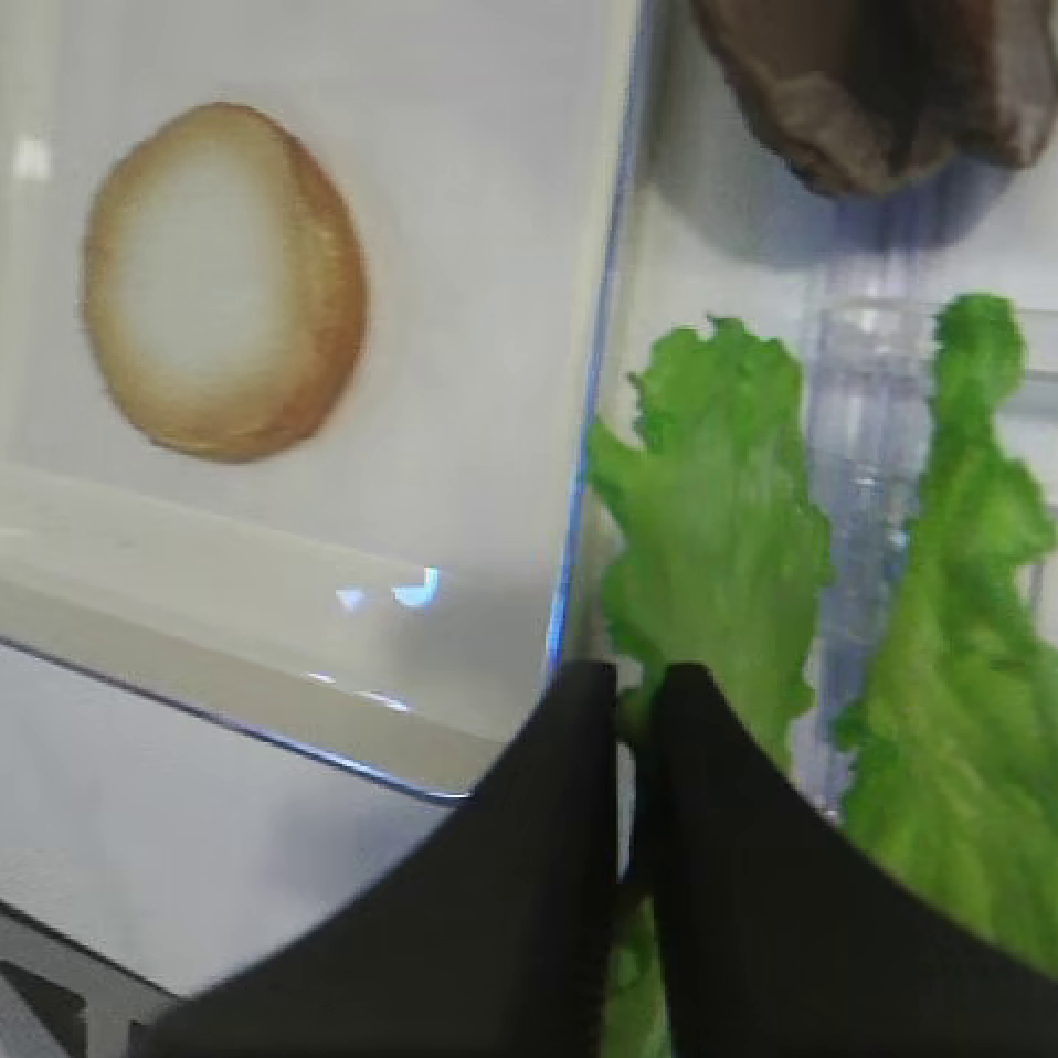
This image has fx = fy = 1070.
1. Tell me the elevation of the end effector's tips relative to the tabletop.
The drop is 124mm.
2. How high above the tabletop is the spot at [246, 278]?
Its height is 20mm.
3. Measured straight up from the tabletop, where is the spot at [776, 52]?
It's 72mm up.
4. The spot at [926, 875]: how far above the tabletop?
Its height is 48mm.
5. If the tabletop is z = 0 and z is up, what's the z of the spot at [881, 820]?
Its height is 38mm.
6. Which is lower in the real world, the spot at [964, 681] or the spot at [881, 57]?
It's the spot at [881, 57].
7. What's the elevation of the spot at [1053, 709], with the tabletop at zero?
It's 101mm up.
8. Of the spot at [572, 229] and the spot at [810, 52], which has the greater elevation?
It's the spot at [810, 52].
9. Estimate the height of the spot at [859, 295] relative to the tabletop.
Its height is 0mm.
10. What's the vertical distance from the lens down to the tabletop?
The camera is at 231mm.
